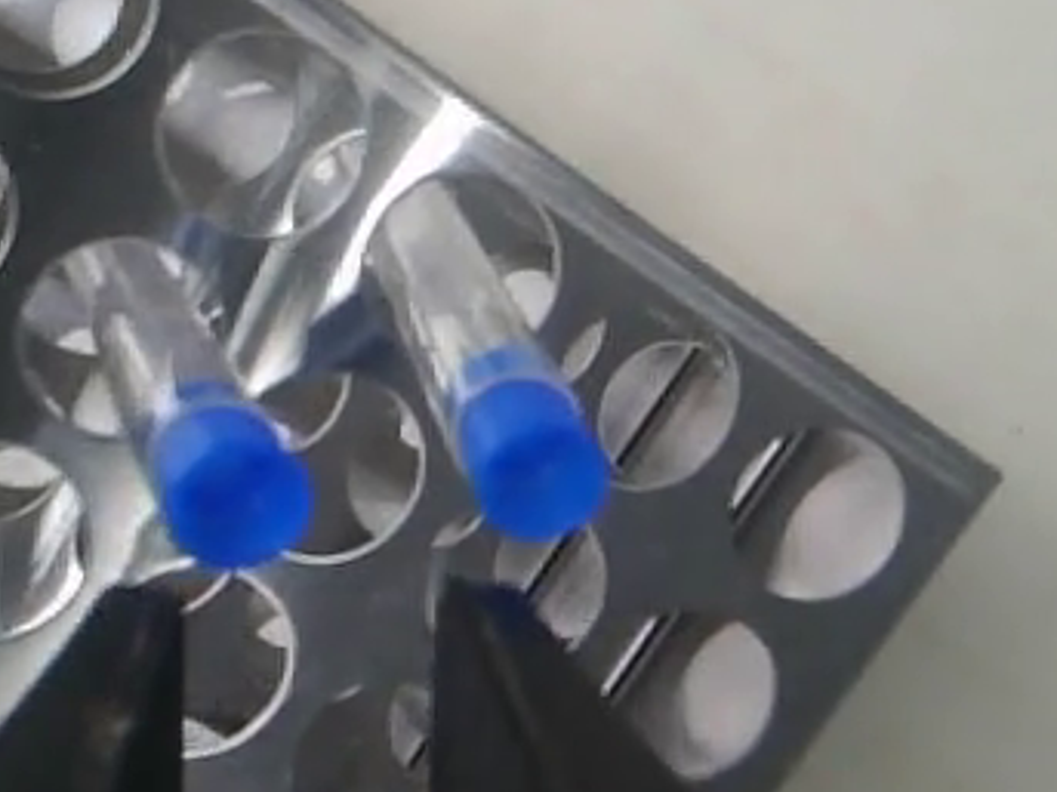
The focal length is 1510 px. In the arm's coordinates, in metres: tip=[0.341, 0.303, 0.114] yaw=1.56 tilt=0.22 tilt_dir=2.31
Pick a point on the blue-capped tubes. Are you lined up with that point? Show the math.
Blue-capped tubes: pixel (229, 479)
Going straight down, the gripper lands at: (178, 319)
Gap right in the image ~ -0.006 m (as if seen from straight overhead; perspective puts the point's pixel right of the landing spot)
Gap up in the image ~ 0.015 m (as if seen from straight overhead; perspective puts the point's pixel below the landing spot)
Image right, in the arm's axes = (cos(yaw), sin(yaw)) = (cos(1.56), sin(1.56)) = (0.011, 1.000)
Image up, in the arm's axes = (-sin(yaw), cos(yaw)) = (-1.000, 0.011)
Move = gap right * image right + gap up * image up = -0.006 * (0.011, 1.000) + 0.015 * (-1.000, 0.011) = (-0.015, -0.006) m
Target = tip + move = (0.341, 0.303) + (-0.015, -0.006) = (0.326, 0.297) m
Distance to move = sqrt((-0.015)**2 + (-0.006)**2) = 0.016 m
Lined up (within 0.02 m)? 0.016 < 0.02, so yes
